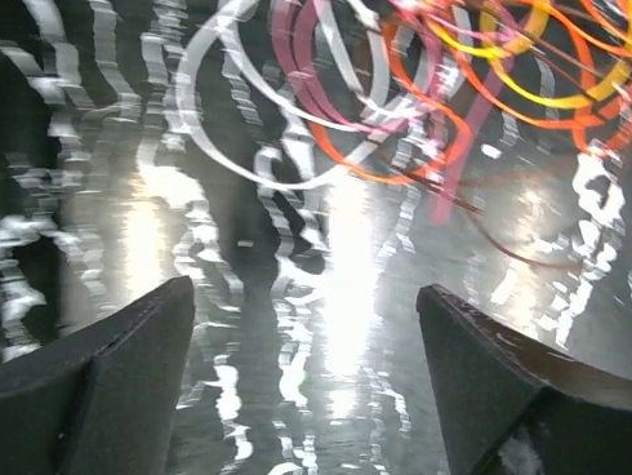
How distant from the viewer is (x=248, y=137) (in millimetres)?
238

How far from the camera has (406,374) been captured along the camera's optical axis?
265 mm

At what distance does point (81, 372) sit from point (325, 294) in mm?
180

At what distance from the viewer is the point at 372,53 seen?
0.24 metres

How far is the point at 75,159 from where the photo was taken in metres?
0.23

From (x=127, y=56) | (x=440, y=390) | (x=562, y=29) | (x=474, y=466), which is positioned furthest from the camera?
(x=562, y=29)

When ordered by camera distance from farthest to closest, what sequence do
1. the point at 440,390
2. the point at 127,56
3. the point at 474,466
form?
the point at 127,56 > the point at 440,390 > the point at 474,466

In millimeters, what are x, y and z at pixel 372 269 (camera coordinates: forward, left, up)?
(254, -28, -16)

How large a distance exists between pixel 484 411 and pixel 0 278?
0.751 ft

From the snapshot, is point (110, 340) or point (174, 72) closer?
point (110, 340)

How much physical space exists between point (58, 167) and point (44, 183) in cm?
1.0

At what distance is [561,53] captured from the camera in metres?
0.25

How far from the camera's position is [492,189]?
0.26 m

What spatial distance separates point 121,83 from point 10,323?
125 mm

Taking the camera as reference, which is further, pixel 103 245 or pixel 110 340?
pixel 103 245

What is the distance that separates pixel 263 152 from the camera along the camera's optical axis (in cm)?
23.9

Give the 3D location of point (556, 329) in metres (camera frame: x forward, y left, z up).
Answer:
(0.271, -0.130, -0.050)

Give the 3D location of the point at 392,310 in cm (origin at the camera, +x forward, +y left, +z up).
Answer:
(25.9, -3.9, -3.7)

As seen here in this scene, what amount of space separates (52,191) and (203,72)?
89mm

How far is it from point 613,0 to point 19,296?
0.33m

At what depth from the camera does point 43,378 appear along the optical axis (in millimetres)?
72

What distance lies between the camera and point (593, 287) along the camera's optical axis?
0.27 m

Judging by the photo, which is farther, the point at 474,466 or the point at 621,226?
the point at 621,226
